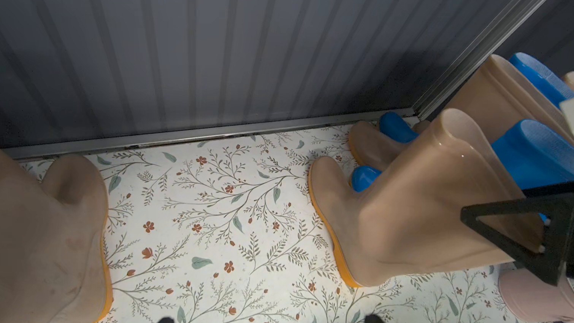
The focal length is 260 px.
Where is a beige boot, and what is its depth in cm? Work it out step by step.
Location: (398, 231)
Opposite edges: (332, 240), (508, 173)
Span in pixels = √((508 − 332)² + (240 − 173)²) = 188 px
True span ≈ 25.2 cm
Distance = focal length × true span / span in pixels = 260 × 25.2 / 188 = 34.9 cm
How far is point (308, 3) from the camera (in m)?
0.39
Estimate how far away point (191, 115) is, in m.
0.51
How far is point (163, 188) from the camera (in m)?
0.44
